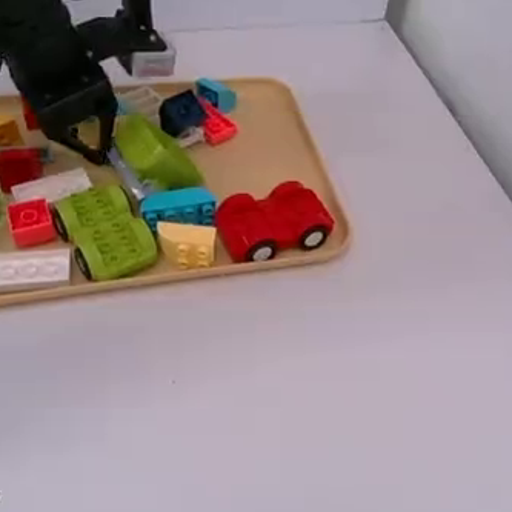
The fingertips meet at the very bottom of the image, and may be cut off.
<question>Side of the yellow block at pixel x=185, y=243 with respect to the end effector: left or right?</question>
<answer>left</answer>
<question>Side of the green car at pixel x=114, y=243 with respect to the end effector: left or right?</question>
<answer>left</answer>
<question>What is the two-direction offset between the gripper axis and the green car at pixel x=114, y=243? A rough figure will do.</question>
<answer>5 inches to the left / 5 inches down</answer>
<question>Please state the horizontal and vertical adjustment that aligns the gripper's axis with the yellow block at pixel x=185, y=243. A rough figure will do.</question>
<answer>3 inches to the left / 5 inches down</answer>
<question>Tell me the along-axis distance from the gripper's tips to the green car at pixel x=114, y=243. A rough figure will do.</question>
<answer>about 15 inches</answer>
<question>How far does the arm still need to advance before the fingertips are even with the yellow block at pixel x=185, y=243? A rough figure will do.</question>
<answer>about 14 inches</answer>
